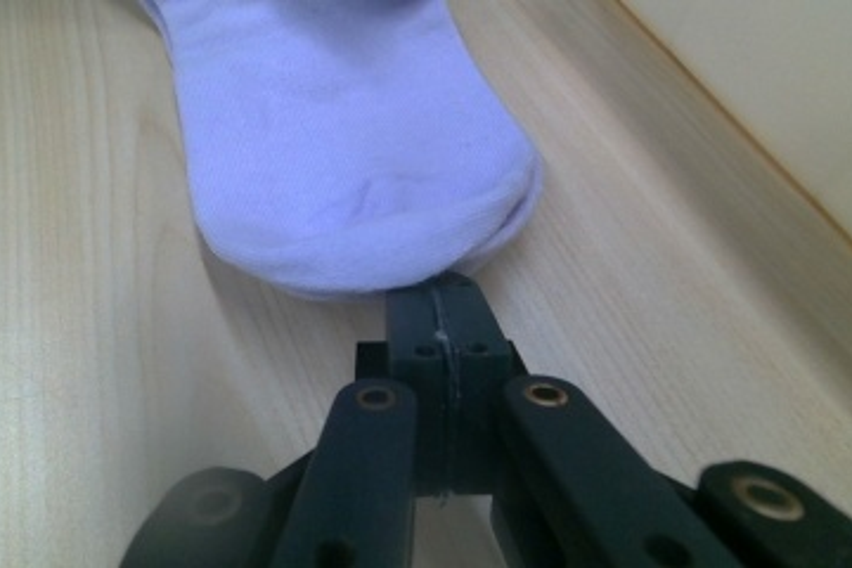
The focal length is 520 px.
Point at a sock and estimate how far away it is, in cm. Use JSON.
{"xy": [344, 143], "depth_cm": 12.6}
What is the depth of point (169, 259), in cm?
12.8
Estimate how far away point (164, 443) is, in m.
0.107
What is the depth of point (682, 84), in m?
0.146
